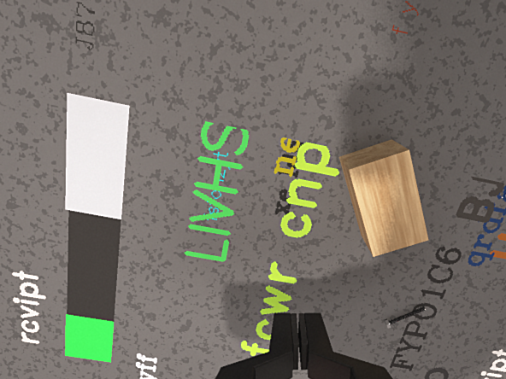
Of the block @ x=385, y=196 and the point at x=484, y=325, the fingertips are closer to the block @ x=385, y=196.
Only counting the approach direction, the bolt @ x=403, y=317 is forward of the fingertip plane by 43 mm.
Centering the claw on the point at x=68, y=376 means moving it 138 mm left and 72 mm down.
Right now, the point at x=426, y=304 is 93 mm from the gripper tips.
